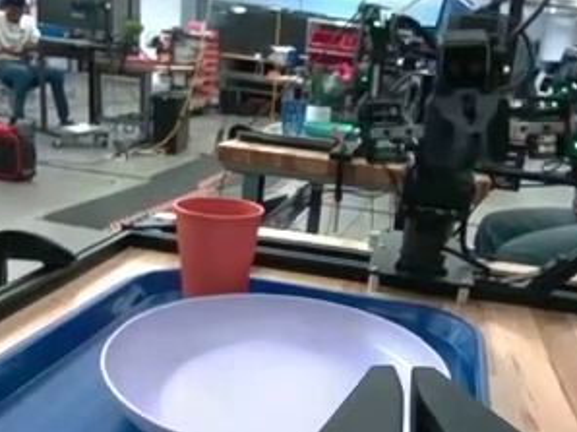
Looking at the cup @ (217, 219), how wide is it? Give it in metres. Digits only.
0.064
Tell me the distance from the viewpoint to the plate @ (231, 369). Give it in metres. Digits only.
0.484
